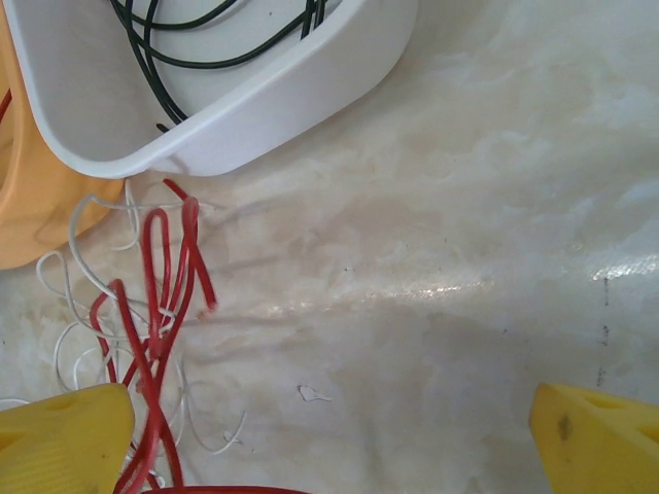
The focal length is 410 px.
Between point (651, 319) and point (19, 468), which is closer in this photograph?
point (19, 468)

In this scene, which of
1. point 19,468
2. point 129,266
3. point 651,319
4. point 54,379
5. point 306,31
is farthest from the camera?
point 54,379

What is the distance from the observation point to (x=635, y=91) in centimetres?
13.6

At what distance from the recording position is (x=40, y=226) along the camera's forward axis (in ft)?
0.657

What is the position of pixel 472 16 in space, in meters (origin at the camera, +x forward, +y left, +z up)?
(0.157, -0.056, 0.092)

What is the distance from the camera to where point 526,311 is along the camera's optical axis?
14.8 cm

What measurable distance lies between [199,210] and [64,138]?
6.8 centimetres

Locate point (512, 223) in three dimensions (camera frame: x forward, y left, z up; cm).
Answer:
(15.1, -6.8, 1.0)

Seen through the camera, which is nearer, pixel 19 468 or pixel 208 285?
pixel 19 468

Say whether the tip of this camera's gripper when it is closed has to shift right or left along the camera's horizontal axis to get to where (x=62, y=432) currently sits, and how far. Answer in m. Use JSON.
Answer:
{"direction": "left", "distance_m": 0.048}

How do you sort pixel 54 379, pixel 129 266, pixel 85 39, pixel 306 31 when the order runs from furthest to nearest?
pixel 54 379, pixel 129 266, pixel 85 39, pixel 306 31

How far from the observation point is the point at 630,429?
0.069 m

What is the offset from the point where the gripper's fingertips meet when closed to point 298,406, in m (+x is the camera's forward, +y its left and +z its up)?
(0.092, 0.015, -0.036)

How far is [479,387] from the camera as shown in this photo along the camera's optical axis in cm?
15.4

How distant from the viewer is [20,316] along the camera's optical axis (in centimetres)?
27.2

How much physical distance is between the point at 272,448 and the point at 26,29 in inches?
8.39

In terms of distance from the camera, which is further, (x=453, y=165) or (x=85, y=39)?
(x=85, y=39)

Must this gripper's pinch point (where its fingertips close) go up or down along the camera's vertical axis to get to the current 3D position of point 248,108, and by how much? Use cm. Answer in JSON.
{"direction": "up", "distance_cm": 8.0}

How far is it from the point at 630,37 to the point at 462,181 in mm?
71

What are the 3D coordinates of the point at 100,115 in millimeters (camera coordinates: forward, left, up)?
(183, 104, 62)

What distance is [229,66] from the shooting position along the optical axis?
7.79 inches

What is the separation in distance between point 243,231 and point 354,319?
70 millimetres

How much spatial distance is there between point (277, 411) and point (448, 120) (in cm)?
14.9

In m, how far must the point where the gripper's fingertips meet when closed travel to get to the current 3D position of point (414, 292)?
0.081

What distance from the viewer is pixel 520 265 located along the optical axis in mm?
149

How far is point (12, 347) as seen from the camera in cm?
27.4
